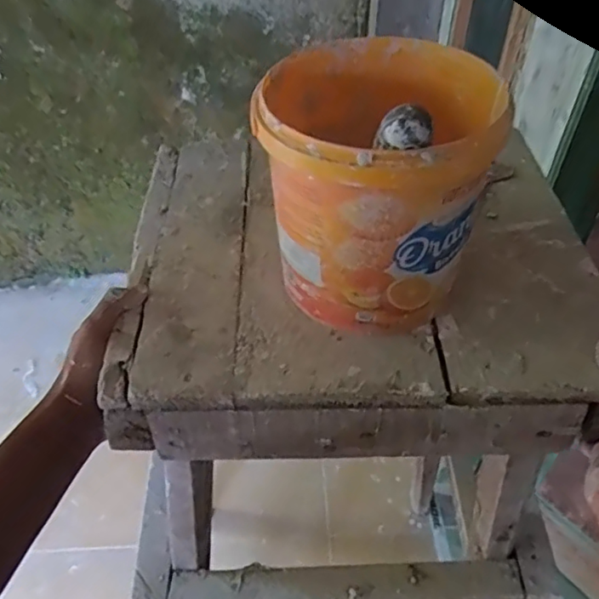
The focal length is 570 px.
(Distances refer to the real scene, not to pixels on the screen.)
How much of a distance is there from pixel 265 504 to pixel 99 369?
47.20 inches

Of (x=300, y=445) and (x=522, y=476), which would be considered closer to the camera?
(x=300, y=445)

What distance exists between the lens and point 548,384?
40.1cm

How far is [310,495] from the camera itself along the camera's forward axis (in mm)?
1532

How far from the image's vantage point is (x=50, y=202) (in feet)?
5.867

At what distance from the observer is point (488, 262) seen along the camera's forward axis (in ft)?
1.589

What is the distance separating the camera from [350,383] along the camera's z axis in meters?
0.405

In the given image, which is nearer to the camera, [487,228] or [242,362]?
[242,362]

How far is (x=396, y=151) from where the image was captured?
0.319 meters

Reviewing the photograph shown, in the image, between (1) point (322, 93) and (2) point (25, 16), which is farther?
(2) point (25, 16)

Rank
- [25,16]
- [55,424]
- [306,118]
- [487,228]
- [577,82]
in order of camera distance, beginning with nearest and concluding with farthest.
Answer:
[55,424]
[306,118]
[487,228]
[577,82]
[25,16]

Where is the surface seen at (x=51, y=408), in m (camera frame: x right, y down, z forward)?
(-0.181, 0.080, 0.416)

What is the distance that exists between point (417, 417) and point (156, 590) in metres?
0.396

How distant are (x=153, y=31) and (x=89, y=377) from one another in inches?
50.34

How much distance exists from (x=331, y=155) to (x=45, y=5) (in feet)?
4.600

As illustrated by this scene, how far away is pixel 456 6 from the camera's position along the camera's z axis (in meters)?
1.231

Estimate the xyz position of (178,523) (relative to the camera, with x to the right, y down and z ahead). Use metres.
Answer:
(-0.121, 0.224, 0.571)

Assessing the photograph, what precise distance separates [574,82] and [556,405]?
53.1 cm

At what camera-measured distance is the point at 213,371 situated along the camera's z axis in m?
0.417

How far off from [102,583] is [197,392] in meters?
1.209

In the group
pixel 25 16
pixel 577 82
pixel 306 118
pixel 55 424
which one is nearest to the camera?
pixel 55 424

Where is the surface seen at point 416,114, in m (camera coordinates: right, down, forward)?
(0.062, -0.099, 0.305)

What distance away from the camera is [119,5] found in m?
1.405
